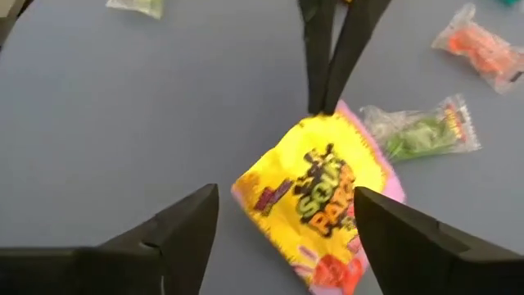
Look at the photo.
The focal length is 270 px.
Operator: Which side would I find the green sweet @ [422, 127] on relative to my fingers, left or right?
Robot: right
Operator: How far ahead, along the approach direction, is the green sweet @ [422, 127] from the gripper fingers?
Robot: 67 millimeters
